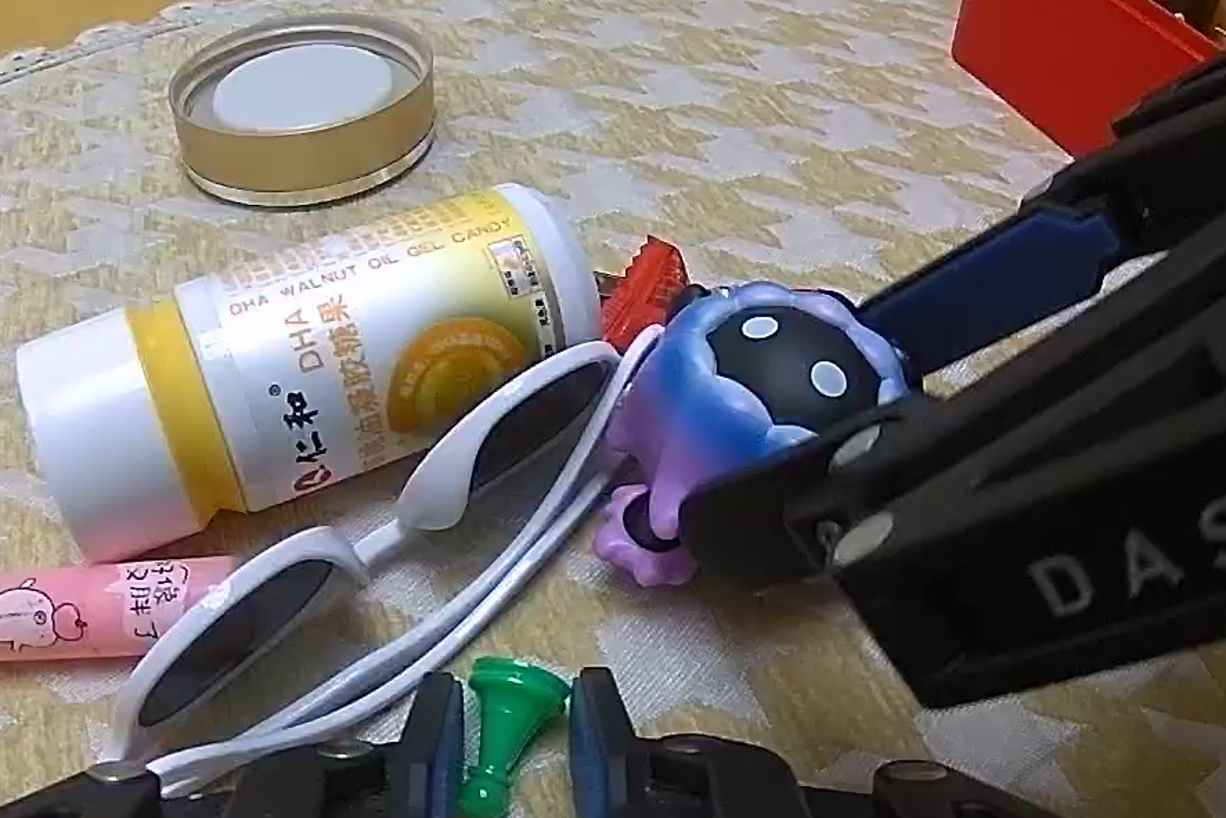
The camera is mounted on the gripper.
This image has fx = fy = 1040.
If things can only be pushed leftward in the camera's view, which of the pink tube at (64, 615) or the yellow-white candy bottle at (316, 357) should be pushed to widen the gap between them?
the pink tube
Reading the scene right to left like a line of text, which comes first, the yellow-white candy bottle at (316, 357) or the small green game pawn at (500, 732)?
the small green game pawn
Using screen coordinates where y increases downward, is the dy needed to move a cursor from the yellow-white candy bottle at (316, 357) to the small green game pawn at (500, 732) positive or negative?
positive
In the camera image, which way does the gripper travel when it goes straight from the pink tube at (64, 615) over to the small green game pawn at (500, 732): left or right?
right
